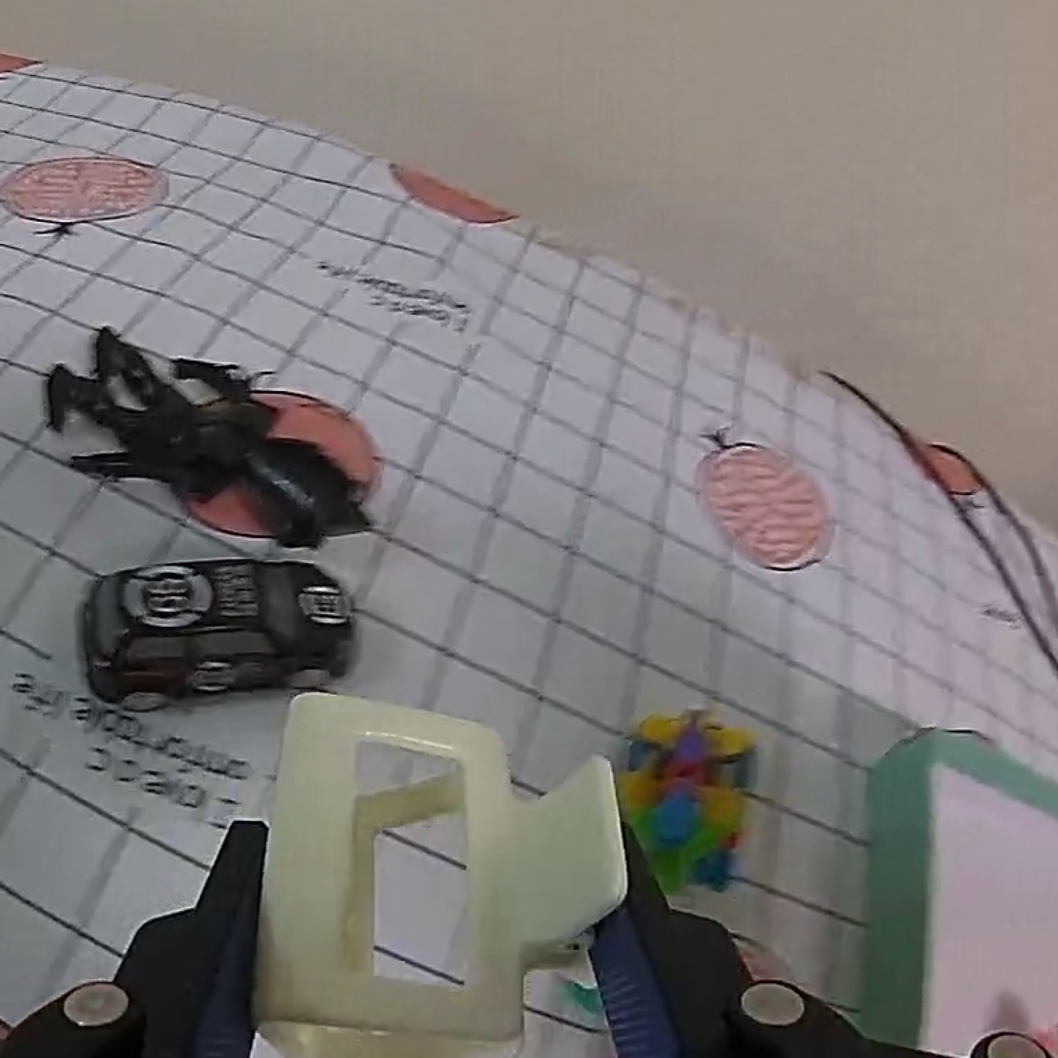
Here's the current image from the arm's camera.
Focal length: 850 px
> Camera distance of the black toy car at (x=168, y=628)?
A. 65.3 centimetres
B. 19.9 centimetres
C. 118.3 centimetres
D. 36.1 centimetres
B. 19.9 centimetres
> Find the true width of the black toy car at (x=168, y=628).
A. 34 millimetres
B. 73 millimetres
A. 34 millimetres
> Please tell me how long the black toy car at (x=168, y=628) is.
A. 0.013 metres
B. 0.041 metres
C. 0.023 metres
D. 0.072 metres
D. 0.072 metres
